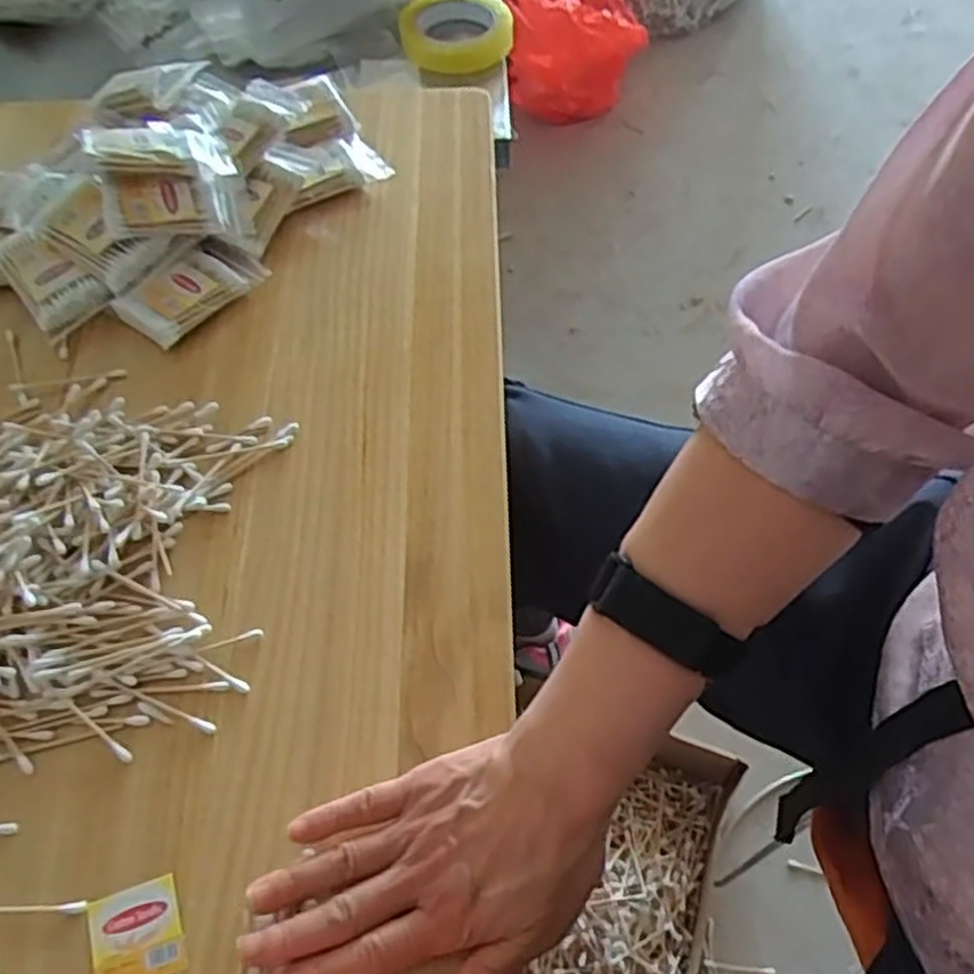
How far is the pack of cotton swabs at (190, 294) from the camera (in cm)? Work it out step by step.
Endpoints: (134, 330), (244, 252)
Real size: about 9.4 cm
Size in the image = sqrt((244 - 134)^2 + (330 - 252)^2) = 135 px
Focal length: about 830 px
Distance from the camera = focal length * real size / size in the image = 830 * 9.4 / 135 = 57.8 cm
